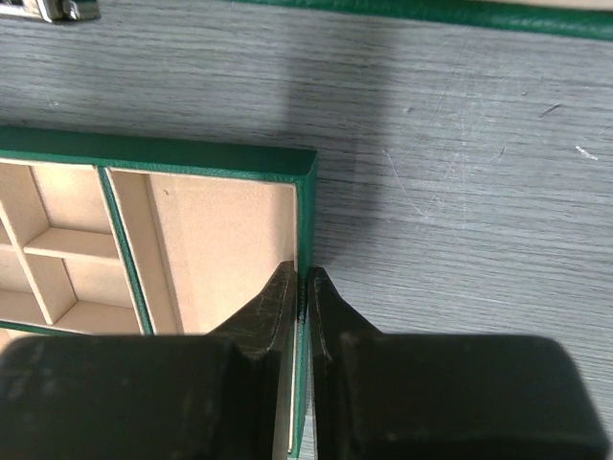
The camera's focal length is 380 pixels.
Operator: I need to know whether the box at (132,235) is less than 20 cm from the hand's fingertips. Answer yes or no.
Robot: yes
